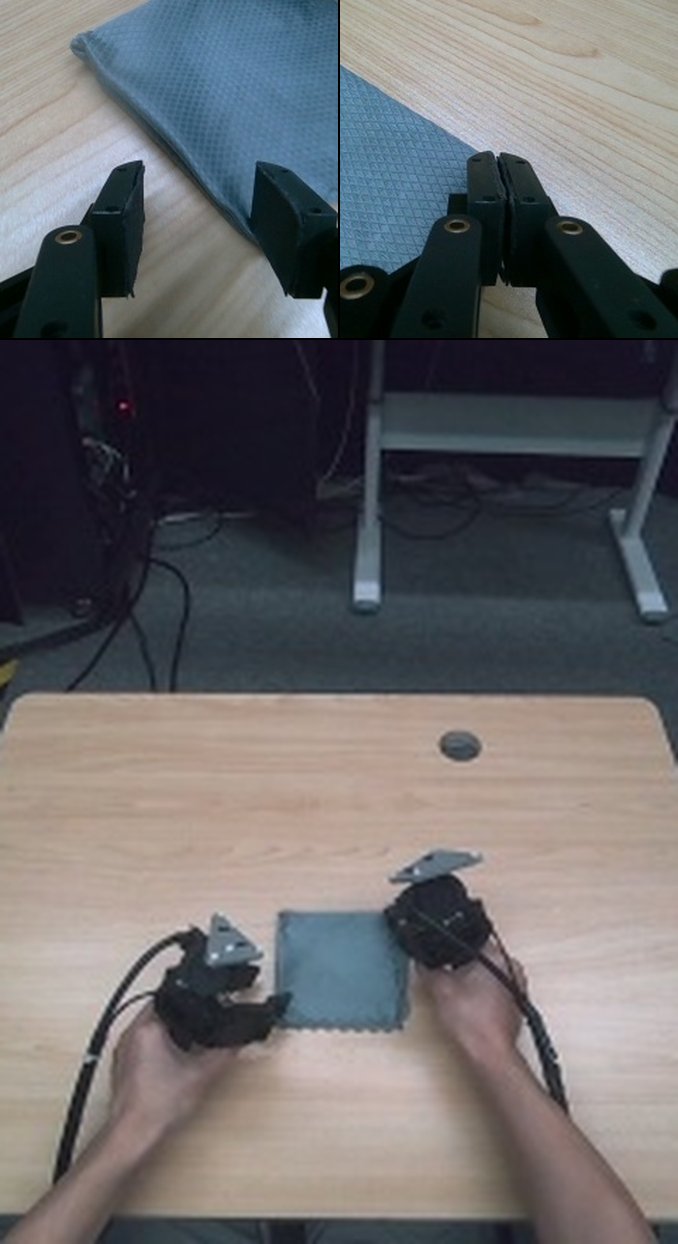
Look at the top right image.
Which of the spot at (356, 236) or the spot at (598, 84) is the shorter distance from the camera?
The spot at (356, 236), it seems.
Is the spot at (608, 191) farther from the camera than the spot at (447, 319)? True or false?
True
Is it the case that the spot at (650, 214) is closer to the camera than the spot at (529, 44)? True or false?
True
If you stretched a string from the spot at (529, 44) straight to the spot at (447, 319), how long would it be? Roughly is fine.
Just about 5 inches.
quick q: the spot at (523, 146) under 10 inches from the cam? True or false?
True
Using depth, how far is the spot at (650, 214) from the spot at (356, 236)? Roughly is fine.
That's roughly 4 inches.
